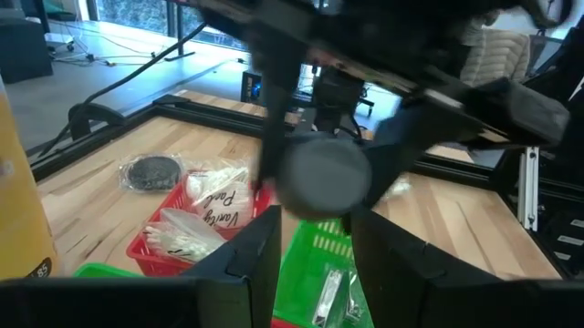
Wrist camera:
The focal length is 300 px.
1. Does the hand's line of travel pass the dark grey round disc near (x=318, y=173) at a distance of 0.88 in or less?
Yes
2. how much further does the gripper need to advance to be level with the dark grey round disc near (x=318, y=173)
15 mm
